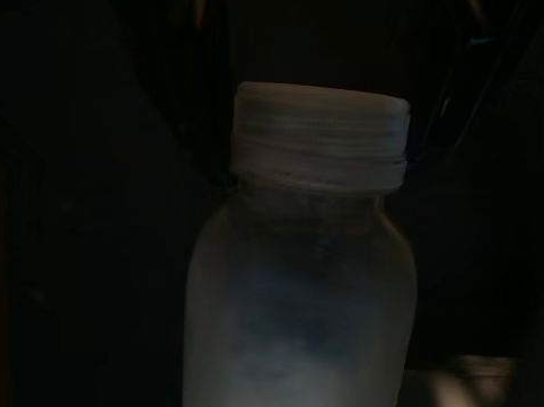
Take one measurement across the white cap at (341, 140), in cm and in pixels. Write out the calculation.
Actual size ≈ 3.3 cm
Opposite edges: (233, 130), (404, 147)
Apparent size = sqrt((404 - 233)^2 + (147 - 130)^2) = 172 px
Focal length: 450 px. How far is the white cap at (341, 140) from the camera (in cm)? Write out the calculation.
Distance from the camera = focal length * actual size / apparent size = 450 * 3.3 / 172 = 8.6 cm
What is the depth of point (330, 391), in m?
0.10
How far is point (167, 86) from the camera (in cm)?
7.2
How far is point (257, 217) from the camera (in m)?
0.09
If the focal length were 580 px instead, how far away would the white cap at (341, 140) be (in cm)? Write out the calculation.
Distance from the camera = focal length * actual size / apparent size = 580 * 3.3 / 172 = 11.1 cm
